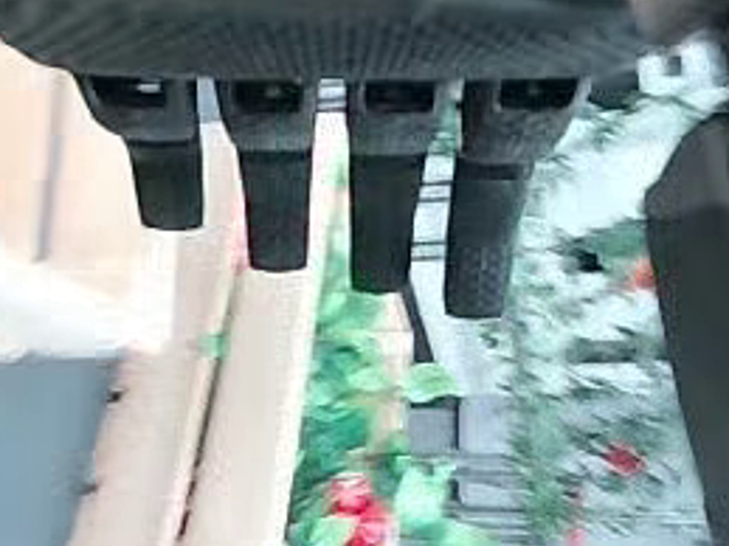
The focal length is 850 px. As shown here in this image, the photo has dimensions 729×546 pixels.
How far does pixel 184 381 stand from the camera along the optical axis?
55.9 cm

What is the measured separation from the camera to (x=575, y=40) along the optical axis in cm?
7.5

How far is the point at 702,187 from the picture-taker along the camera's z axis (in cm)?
7.5

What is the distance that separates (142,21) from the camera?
7.0cm

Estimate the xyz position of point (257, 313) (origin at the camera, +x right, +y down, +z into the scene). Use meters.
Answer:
(-0.073, 0.028, 0.587)

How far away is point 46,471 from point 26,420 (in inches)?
1.40

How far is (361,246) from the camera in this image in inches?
5.81

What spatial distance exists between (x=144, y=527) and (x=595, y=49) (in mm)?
479

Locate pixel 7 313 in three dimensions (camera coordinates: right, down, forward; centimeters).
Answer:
(-12.4, 1.4, 29.1)

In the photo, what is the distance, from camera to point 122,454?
1.741 feet

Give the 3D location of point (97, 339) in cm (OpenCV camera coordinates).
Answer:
(-10.4, 2.6, 32.8)

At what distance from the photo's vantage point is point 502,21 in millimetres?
72

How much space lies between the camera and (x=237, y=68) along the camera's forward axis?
0.083 metres

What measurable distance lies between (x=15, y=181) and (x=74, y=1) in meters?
0.360

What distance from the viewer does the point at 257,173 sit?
13.9 cm
